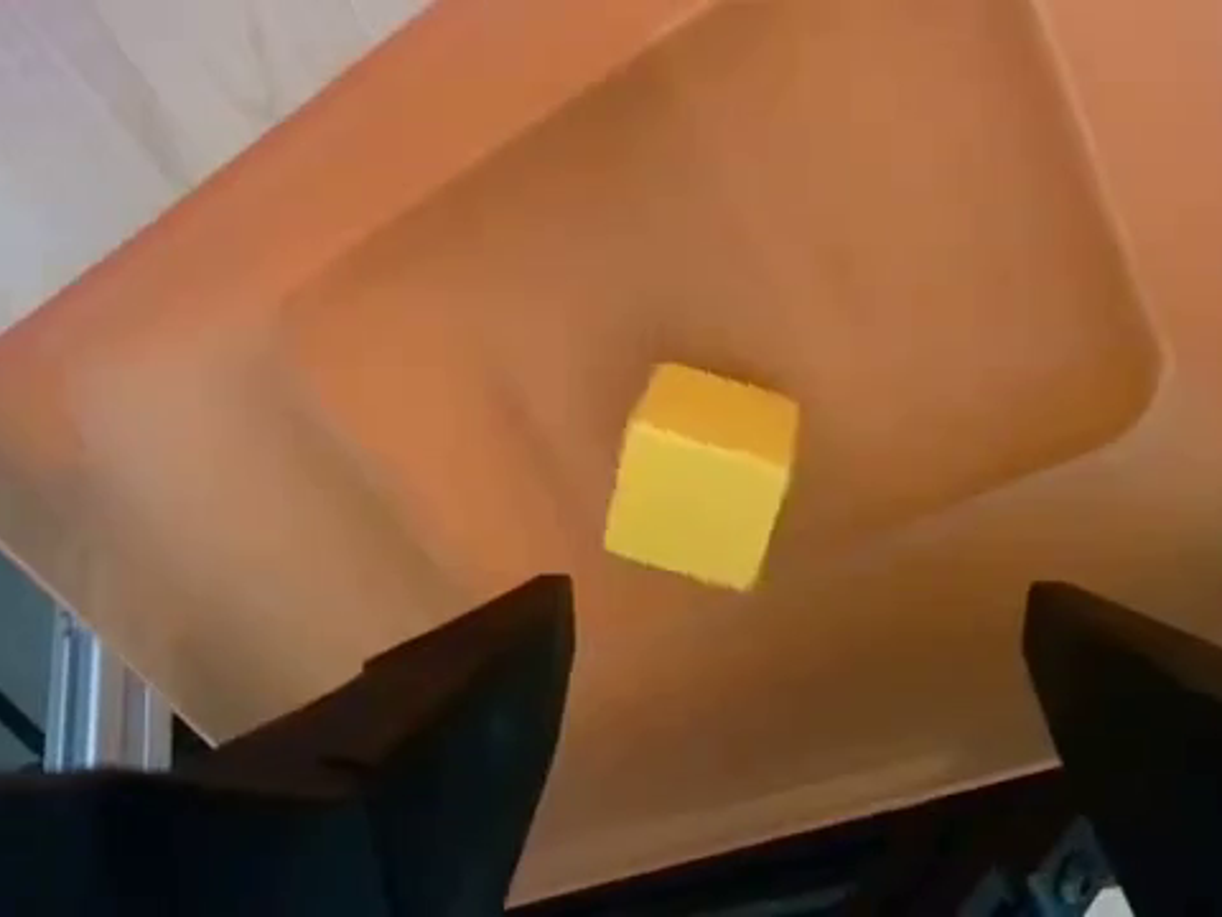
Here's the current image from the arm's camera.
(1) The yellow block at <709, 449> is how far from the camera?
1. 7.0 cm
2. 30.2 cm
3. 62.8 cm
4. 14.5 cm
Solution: 4
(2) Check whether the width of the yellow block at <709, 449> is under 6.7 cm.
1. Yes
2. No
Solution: 1
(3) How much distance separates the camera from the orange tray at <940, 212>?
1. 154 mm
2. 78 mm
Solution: 1
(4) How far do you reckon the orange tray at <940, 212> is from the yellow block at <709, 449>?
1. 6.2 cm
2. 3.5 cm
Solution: 1
